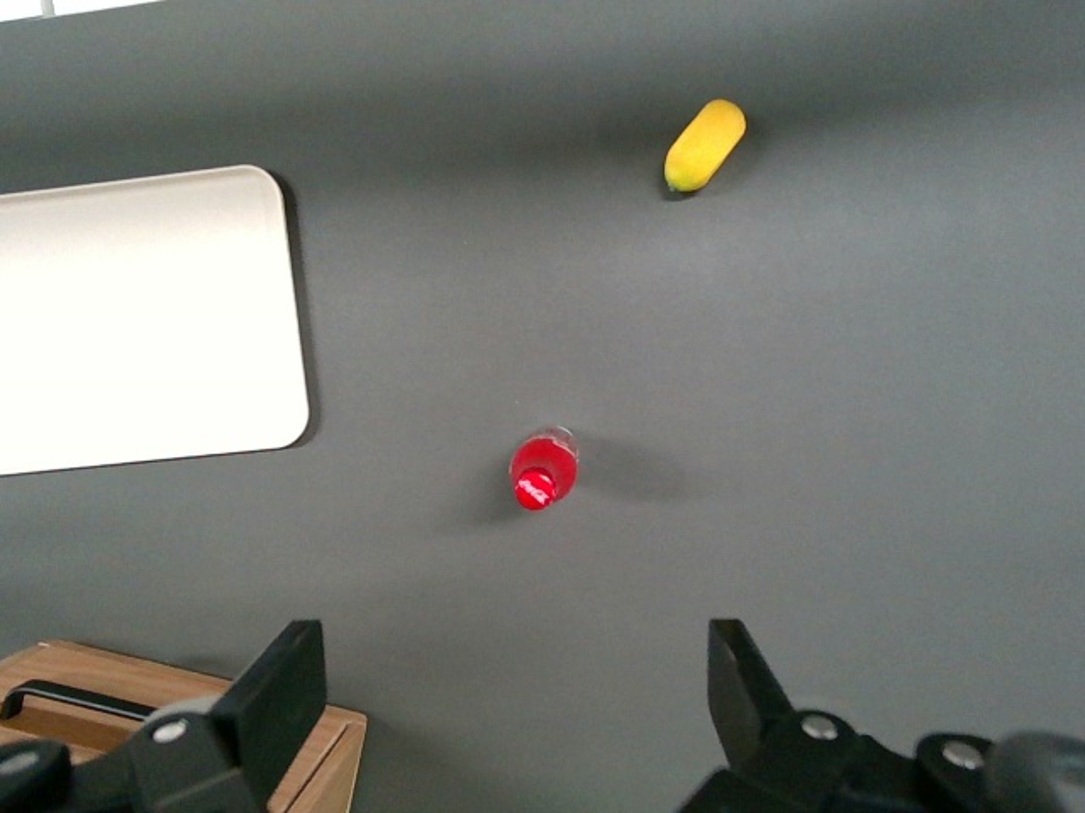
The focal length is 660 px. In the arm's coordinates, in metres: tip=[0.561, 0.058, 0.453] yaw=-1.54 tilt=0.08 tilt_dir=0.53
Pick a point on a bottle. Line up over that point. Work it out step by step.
Bottle: at (543, 471)
Where the gripper would land: (558, 448)
Offset right in the image ≈ -0.009 m
Offset up in the image ≈ -0.011 m
Image right, in the arm's axes = (cos(yaw), sin(yaw)) = (cos(-1.54), sin(-1.54)) = (0.031, -1.000)
Image up, in the arm's axes = (-sin(yaw), cos(yaw)) = (1.000, 0.031)
Move = offset right × image right + offset up × image up = -0.009 × (0.031, -1.000) + (-0.011) × (1.000, 0.031) = (-0.011, 0.009) m
Target = tip + move = (0.561, 0.058) + (-0.011, 0.009) = (0.550, 0.067) m
Length of the move = √((-0.011)² + 0.009²) = 0.014 m
Lined up before the move (within 0.02 m)? 0.014 < 0.02, so yes
